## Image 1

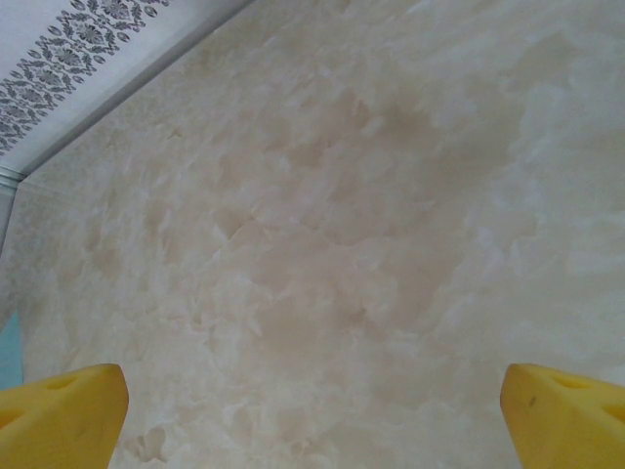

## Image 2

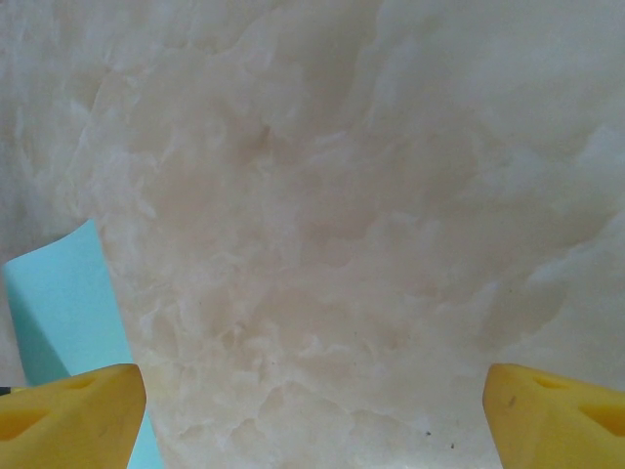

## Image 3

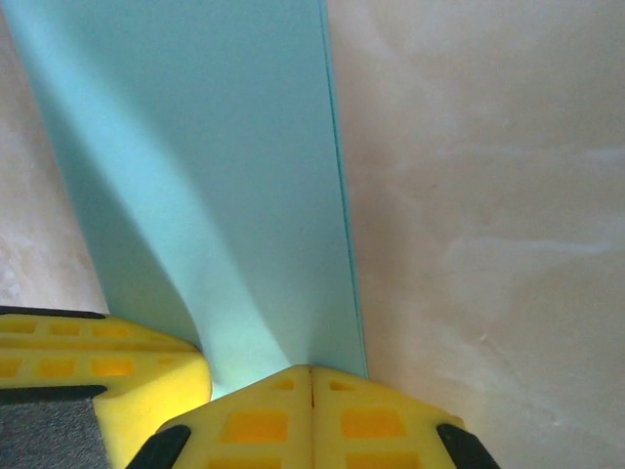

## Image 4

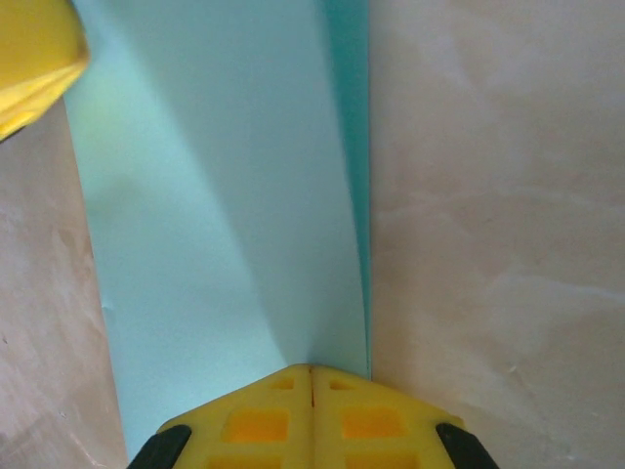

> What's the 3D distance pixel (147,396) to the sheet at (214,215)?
78 millimeters
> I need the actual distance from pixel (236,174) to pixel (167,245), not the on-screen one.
33 millimeters
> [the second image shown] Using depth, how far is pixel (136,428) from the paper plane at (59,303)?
226 millimeters
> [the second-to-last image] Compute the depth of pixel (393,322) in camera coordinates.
69 millimeters
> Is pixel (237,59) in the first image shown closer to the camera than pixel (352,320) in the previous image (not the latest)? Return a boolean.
false
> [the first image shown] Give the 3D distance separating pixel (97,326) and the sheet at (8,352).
250 millimeters
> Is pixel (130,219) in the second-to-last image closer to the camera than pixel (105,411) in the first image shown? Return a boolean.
false
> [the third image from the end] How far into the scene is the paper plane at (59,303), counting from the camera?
270 millimeters
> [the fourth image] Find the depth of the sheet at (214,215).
86 millimeters
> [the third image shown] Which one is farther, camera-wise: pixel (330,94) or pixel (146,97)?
pixel (146,97)
